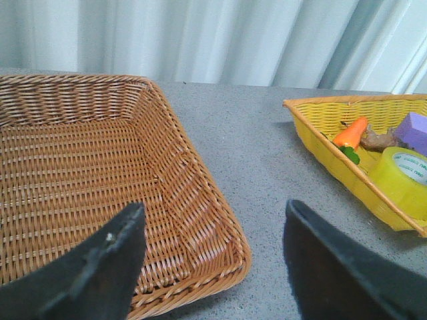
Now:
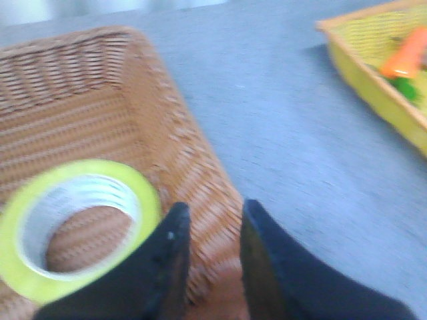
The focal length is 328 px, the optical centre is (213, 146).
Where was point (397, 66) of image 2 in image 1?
[345, 139]
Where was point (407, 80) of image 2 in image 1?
[351, 149]
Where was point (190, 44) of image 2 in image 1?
[187, 104]
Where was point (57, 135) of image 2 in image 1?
[75, 145]
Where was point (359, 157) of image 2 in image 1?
[315, 200]
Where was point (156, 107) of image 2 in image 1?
[161, 133]
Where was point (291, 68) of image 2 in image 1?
[264, 133]
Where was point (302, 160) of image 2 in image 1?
[270, 196]
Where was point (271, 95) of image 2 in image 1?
[247, 148]
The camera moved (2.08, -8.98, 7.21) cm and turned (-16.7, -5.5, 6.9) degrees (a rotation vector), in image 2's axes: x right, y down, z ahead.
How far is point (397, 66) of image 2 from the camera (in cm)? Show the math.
Match in image 1: (345, 139)
Lens distortion: small
Without the rotation = (345, 139) rotated by (16.7, 5.5, -6.9) degrees = (384, 17)
Shift in y = 17 - 66 = -49 px
Pixels from centre = 17 - 146 = -129 px
Depth = (focal length * move down - pixels from centre * move ahead) / shift = (328 * (-8.98) - (-129) * 7.21) / (-49) = (-2945.44 - (-930.09)) / (-49) = -2015.35 / (-49) = 41.1 cm
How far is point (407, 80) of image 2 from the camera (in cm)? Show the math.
Match in image 1: (351, 149)
Lens distortion: small
Without the rotation = (351, 149) rotated by (16.7, 5.5, -6.9) degrees = (391, 28)
Shift in y = 28 - 80 = -52 px
Pixels from centre = 28 - 146 = -118 px
Depth = (focal length * move down - pixels from centre * move ahead) / shift = (328 * (-8.98) - (-118) * 7.21) / (-52) = (-2945.44 - (-850.78)) / (-52) = -2094.66 / (-52) = 40.3 cm
